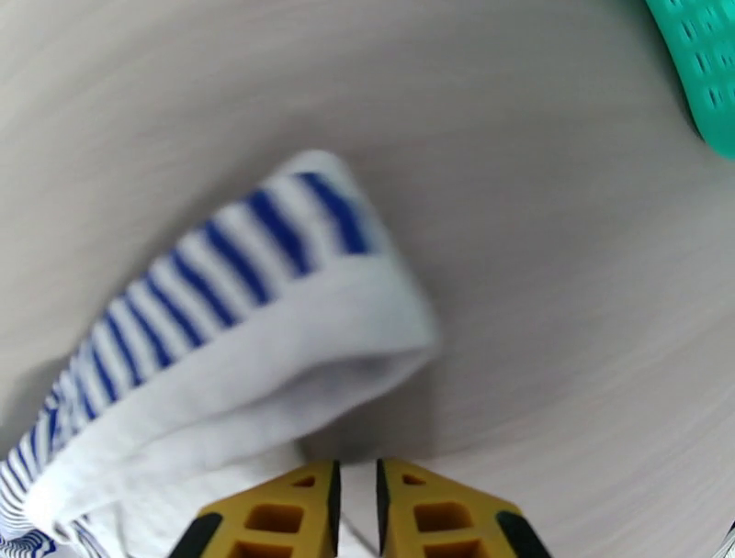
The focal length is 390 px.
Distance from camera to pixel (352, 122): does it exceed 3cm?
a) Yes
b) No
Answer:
a
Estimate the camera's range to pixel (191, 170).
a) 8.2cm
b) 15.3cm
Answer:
a
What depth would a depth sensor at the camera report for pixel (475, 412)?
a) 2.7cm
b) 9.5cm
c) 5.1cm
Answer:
b
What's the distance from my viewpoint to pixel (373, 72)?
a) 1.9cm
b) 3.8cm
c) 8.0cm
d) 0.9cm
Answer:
c
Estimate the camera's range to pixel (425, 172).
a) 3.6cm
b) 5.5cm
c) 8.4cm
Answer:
c
